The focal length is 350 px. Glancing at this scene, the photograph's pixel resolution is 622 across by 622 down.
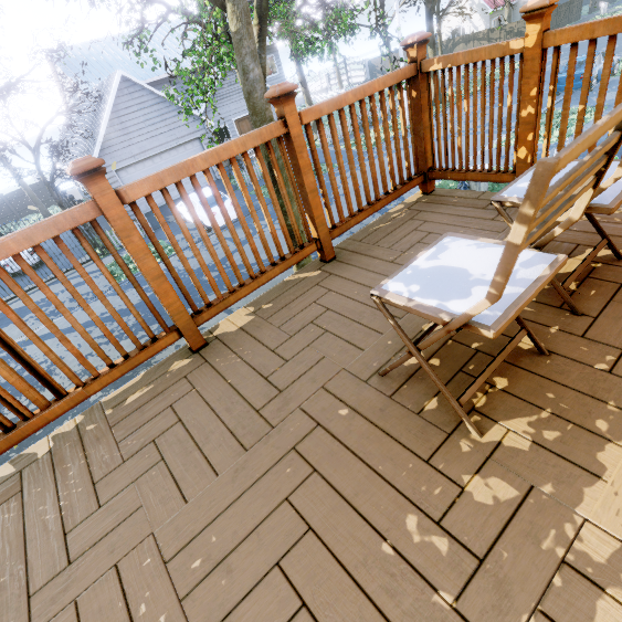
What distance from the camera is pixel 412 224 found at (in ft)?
8.80

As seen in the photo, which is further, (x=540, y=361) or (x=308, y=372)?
(x=308, y=372)

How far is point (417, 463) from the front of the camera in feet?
4.00

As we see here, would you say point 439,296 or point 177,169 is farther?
point 177,169

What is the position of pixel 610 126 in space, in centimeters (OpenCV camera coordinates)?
(66, -41, 78)

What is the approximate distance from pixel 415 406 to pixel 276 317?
3.49ft

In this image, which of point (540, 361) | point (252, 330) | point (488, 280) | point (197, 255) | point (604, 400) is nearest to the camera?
point (488, 280)

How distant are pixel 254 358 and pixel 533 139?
7.18ft

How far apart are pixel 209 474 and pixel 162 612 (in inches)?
17.5

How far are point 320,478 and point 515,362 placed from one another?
3.01 ft

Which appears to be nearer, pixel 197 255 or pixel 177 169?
pixel 177 169

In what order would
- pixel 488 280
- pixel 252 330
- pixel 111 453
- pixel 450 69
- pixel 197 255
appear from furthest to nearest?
pixel 450 69 → pixel 252 330 → pixel 197 255 → pixel 111 453 → pixel 488 280

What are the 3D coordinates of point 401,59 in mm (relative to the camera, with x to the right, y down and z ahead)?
(2568, -7100, 10199)

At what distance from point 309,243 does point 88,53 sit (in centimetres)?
3243

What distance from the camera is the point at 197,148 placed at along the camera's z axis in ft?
67.8

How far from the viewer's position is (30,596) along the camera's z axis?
1226 millimetres

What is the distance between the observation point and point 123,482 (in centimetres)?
151

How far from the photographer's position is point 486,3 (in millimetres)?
38188

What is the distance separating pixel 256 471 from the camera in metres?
1.37

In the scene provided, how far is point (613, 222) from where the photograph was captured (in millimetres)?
2013

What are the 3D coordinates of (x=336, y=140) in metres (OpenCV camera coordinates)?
(0.17, -1.10, 2.33)

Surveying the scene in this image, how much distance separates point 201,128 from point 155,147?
286cm

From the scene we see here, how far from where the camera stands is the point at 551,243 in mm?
2018
